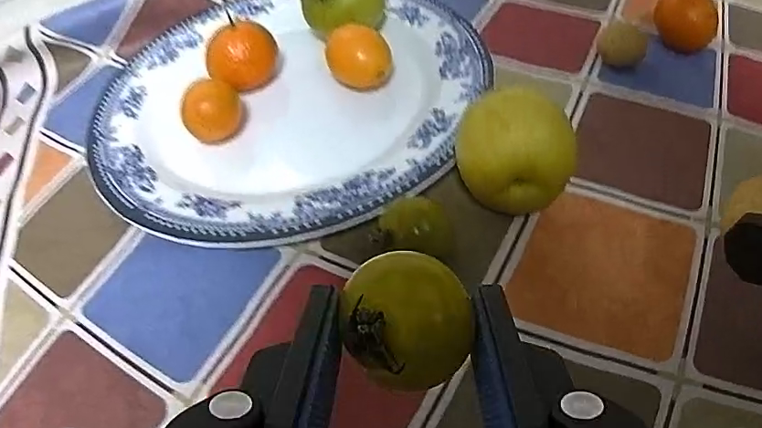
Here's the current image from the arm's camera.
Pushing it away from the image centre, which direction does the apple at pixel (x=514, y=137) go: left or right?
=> right
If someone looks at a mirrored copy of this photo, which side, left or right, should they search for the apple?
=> left
